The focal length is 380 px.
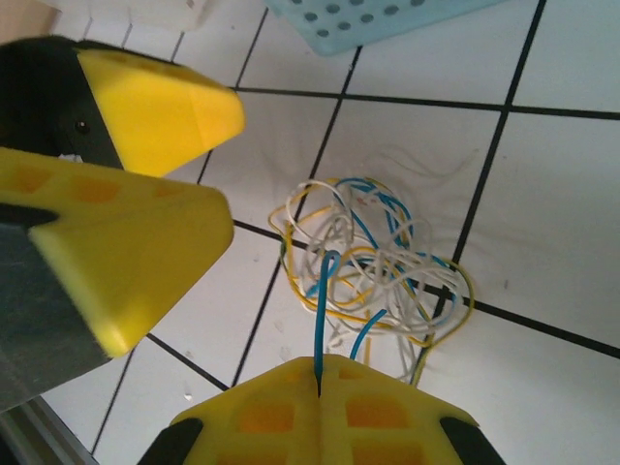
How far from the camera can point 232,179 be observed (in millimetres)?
279

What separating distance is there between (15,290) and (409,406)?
0.233 ft

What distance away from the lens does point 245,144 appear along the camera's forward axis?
281mm

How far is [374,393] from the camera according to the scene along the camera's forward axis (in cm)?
7.1

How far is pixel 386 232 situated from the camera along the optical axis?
0.687 ft

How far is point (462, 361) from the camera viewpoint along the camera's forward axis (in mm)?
176

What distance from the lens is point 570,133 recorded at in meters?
0.177

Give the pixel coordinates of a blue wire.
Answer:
[319, 320]

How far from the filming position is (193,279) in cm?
8.9

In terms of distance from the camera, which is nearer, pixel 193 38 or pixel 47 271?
pixel 47 271

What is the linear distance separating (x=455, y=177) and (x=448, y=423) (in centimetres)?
15.9

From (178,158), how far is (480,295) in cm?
15.0

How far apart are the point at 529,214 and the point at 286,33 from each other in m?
0.218

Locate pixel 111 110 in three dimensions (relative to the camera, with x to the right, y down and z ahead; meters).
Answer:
(-0.072, -0.046, 0.139)

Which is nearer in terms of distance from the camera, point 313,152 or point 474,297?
point 474,297

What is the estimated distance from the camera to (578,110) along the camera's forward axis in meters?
0.177

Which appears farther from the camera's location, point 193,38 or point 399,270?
point 193,38

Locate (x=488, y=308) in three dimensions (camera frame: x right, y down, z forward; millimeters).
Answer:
(83, 33, 176)
